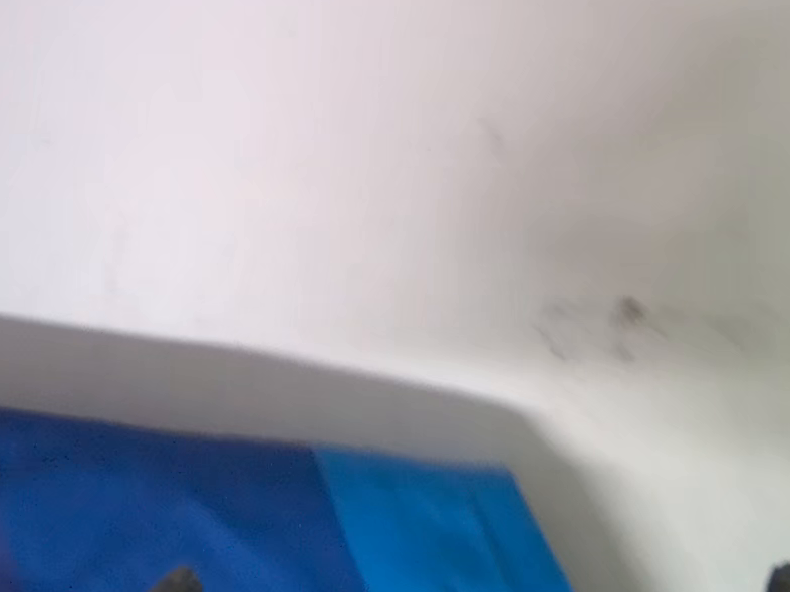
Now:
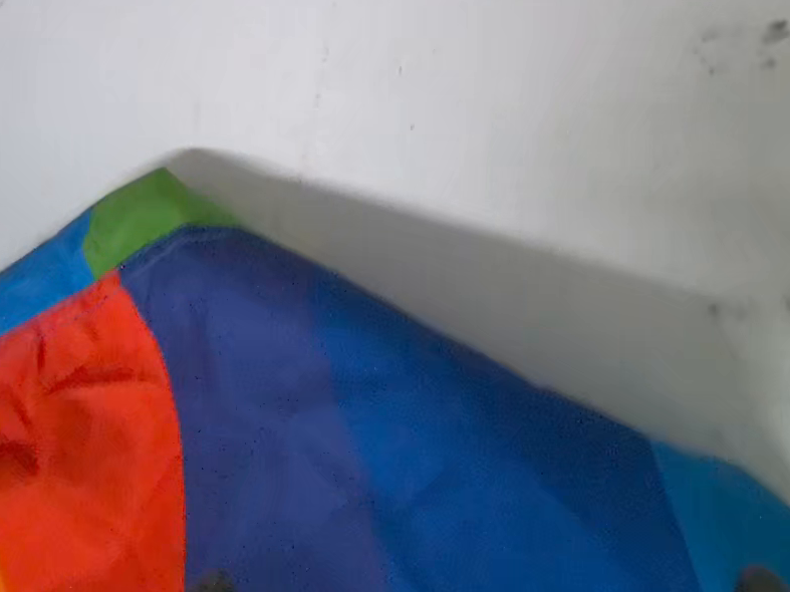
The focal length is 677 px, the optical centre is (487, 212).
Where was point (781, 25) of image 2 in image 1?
[633, 305]
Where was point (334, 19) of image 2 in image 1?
[123, 247]
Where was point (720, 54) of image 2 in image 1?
[568, 335]
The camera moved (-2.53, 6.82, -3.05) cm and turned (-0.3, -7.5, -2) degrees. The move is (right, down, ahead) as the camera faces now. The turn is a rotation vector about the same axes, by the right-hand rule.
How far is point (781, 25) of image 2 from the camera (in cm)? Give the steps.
In image 1: (633, 305)
Lens distortion: small, but non-square pixels can throw off triangulation
Depth by eye ≈ 18.2 cm
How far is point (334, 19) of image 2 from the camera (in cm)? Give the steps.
In image 1: (123, 247)
Lens distortion: small, but non-square pixels can throw off triangulation
Depth by eye ≈ 23.6 cm
